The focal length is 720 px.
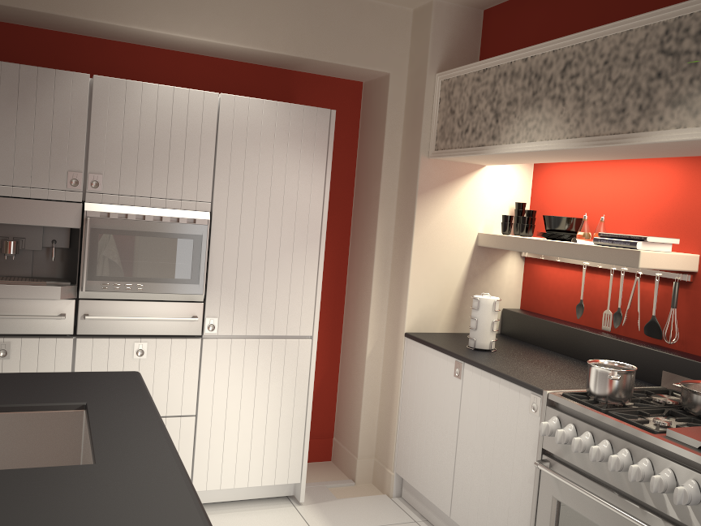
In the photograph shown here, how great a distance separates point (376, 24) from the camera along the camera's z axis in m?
4.38

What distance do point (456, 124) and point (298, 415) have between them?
1.87 meters

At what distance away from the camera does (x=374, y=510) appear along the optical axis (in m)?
4.19

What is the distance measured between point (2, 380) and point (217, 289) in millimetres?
1439

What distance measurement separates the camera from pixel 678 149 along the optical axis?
282cm

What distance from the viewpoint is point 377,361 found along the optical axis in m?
4.61

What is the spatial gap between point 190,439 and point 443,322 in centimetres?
164

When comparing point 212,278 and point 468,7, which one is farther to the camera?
point 468,7

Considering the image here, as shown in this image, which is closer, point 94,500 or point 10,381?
point 94,500

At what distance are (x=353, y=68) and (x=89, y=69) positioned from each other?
154 centimetres

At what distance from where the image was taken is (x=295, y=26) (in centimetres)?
419

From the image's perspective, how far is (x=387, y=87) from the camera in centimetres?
448

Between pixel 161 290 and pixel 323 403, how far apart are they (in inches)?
66.2

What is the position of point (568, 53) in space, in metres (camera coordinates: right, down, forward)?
(0.97, -0.94, 3.16)

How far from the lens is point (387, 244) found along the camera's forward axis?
179 inches

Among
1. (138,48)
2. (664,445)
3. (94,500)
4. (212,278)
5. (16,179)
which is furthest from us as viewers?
(138,48)

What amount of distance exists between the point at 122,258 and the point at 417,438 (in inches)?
75.3

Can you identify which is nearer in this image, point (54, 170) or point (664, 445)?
point (664, 445)

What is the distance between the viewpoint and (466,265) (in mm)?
4473

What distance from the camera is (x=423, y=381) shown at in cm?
413

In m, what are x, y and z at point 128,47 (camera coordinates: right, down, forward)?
(-1.31, -1.27, 4.27)

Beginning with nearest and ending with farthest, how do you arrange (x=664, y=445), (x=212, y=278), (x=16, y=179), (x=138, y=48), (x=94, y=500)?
(x=94, y=500) → (x=664, y=445) → (x=16, y=179) → (x=212, y=278) → (x=138, y=48)

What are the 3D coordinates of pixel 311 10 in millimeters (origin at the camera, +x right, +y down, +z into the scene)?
(-231, -1483, 4218)
